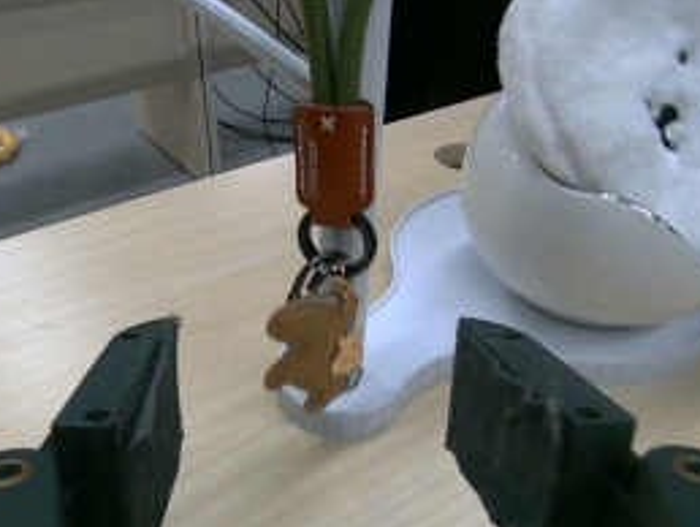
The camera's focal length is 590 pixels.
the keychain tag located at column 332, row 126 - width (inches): 1
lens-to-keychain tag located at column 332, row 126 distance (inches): 7
